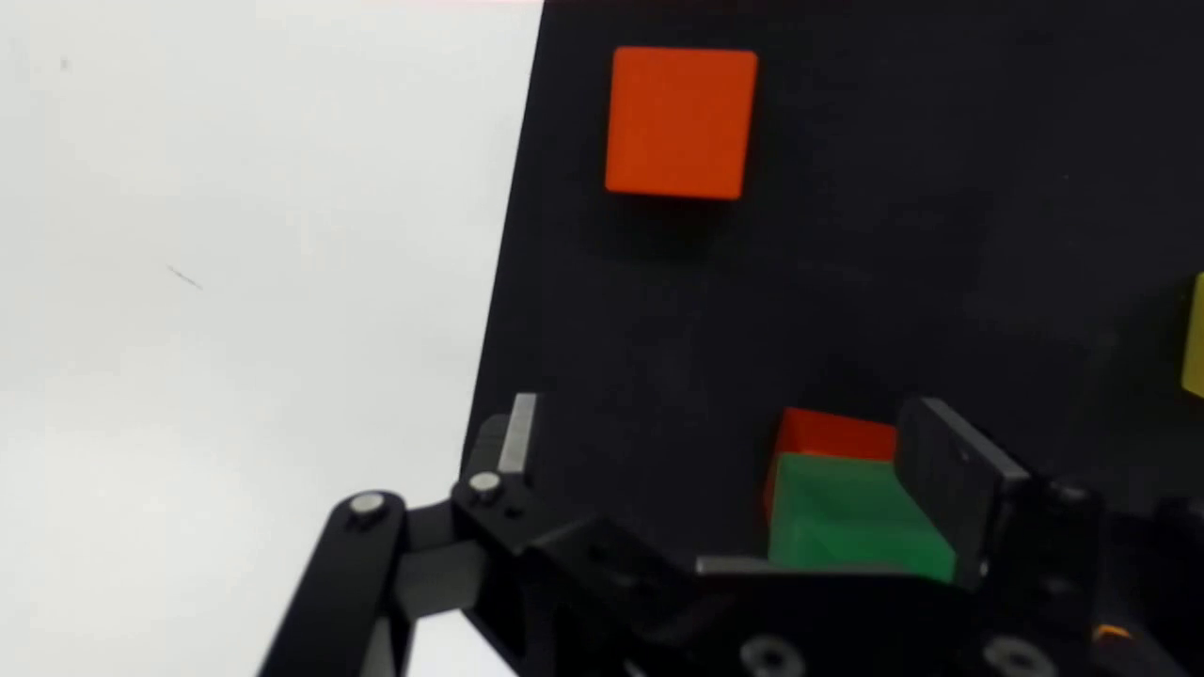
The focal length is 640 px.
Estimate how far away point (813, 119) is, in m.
0.267
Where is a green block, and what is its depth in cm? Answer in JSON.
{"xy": [850, 523], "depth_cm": 20.3}
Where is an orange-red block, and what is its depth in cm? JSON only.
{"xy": [679, 87], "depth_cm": 22.4}
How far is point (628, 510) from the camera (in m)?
0.330
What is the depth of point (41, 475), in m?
0.388
